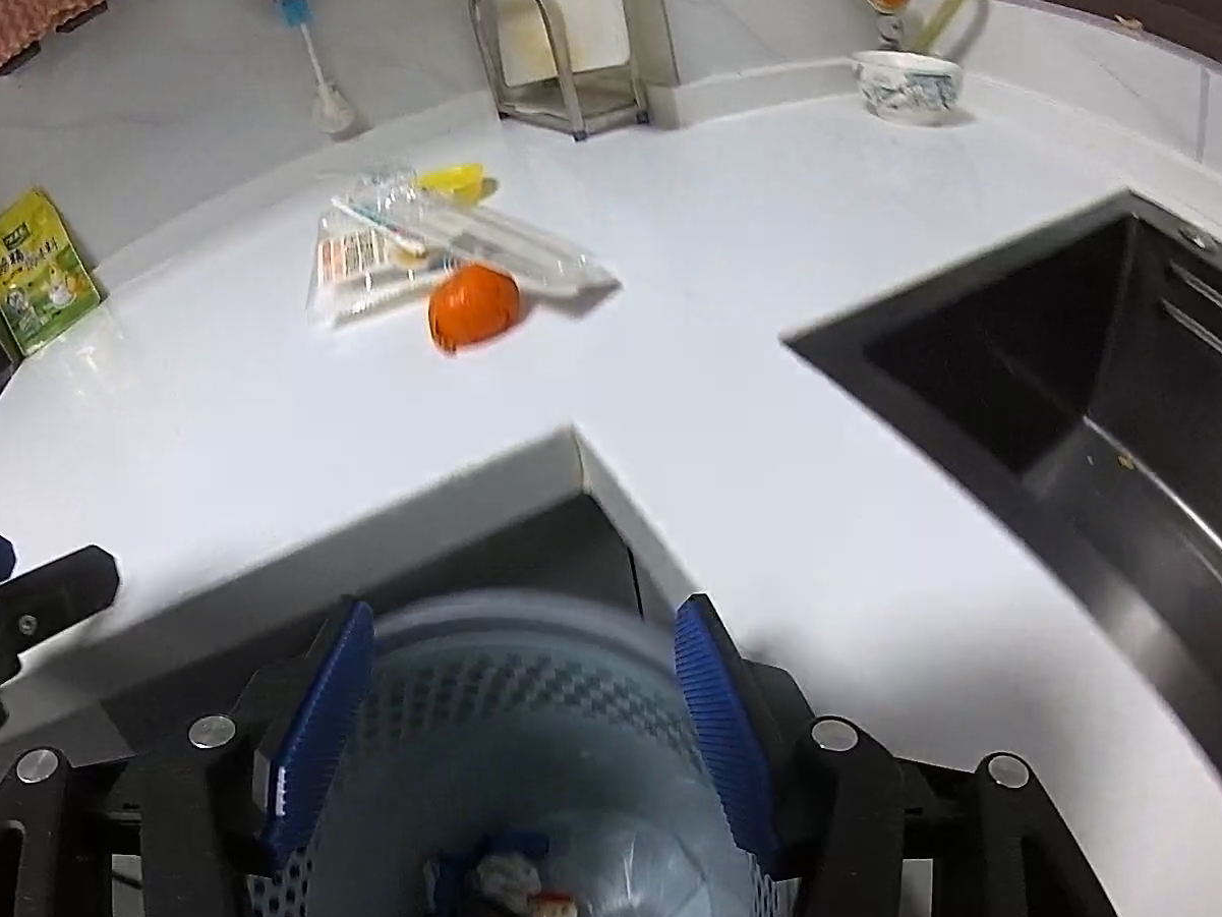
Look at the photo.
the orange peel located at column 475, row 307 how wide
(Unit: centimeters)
roughly 4.7 cm

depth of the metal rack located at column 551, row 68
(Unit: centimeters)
roughly 51.0 cm

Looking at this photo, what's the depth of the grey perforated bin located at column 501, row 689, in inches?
roughly 11.9 in

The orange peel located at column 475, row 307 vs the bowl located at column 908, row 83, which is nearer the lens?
the orange peel

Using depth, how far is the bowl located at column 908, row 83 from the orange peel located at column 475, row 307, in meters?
roughly 0.452 m

